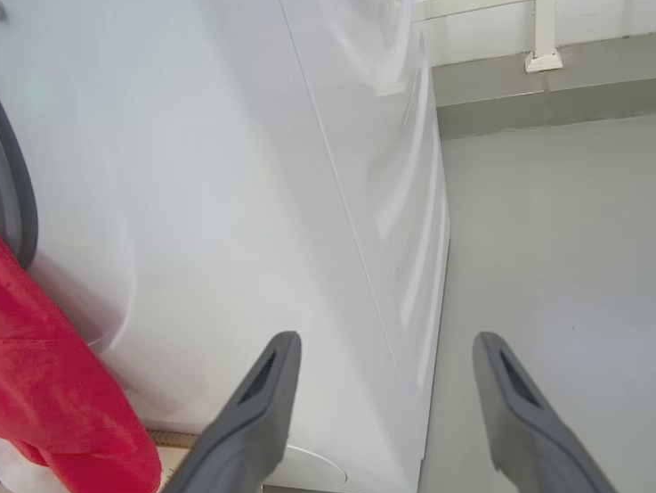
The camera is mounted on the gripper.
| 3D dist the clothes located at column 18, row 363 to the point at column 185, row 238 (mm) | 144 |
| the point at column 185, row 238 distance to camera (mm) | 228 |
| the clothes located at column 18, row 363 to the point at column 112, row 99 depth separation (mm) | 79 |
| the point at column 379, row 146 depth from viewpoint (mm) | 323 |
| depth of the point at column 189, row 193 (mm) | 208 |
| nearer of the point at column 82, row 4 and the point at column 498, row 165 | point at column 82, row 4 |
